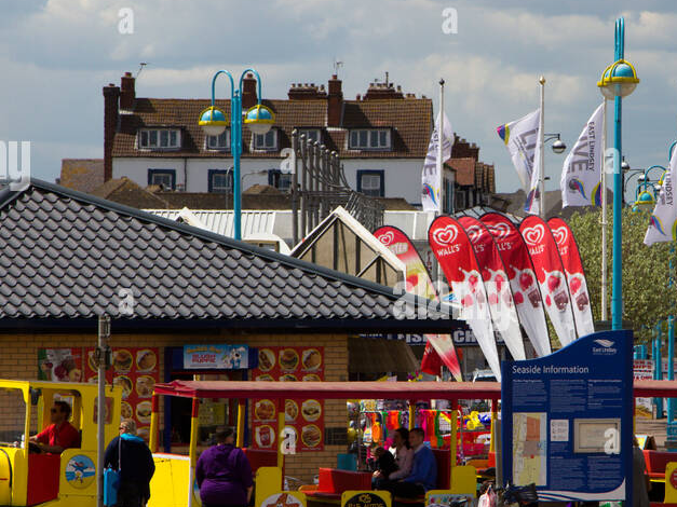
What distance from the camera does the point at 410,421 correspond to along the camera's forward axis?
88.2 ft

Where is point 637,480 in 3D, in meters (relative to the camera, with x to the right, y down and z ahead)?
(3.68, 2.79, 18.08)

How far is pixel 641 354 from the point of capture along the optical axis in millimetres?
65460

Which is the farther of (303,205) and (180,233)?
(303,205)

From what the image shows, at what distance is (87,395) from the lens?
683 inches

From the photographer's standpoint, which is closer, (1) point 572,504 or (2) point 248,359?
(1) point 572,504

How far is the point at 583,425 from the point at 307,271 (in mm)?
7451

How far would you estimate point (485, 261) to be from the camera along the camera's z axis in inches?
1304

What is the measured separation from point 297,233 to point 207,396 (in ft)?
89.0

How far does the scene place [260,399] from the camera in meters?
18.8

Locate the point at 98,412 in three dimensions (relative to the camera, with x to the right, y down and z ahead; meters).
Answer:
(-2.57, 1.72, 16.22)

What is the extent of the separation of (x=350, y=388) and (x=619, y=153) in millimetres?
8960

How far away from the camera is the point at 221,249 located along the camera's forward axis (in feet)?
79.4

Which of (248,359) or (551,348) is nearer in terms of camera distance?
(248,359)

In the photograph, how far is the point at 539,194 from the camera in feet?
141

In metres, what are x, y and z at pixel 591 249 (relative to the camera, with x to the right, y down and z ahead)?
(11.75, -0.20, 69.10)

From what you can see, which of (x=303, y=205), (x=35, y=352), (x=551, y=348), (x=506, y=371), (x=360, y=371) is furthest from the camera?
(x=303, y=205)

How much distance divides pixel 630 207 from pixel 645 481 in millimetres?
58524

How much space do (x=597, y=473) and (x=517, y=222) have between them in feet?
60.6

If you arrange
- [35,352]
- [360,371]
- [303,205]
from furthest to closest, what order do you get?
[303,205], [360,371], [35,352]

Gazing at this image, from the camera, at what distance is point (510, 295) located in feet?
109

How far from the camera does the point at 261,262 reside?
23936 millimetres

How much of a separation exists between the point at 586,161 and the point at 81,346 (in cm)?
1846
